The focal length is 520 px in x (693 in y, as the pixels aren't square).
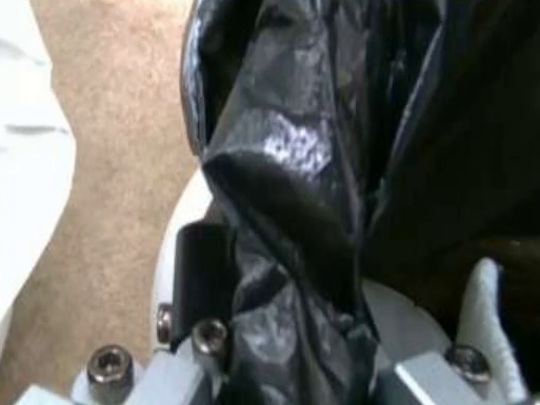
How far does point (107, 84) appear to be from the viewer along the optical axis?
2.259ft

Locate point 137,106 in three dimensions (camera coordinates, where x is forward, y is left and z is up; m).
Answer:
(0.671, 0.177, 0.096)

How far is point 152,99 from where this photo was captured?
26.94 inches

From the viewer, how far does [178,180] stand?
601 millimetres

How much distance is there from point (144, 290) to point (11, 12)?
0.829 feet

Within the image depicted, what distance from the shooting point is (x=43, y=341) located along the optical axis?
1.487 feet

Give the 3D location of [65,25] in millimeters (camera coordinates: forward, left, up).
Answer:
(755, 312, 203)

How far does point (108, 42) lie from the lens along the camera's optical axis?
74.6cm

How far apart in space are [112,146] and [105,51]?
17.0 centimetres

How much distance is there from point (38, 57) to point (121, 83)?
1.183 ft

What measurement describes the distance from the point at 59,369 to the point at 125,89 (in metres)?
0.34

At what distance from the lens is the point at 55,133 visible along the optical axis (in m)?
0.35

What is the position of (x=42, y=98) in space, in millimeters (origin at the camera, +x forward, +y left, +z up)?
(340, 157, 54)

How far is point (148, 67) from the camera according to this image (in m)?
0.72

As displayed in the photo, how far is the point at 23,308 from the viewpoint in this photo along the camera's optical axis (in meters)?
0.47

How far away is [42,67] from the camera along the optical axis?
1.126 feet
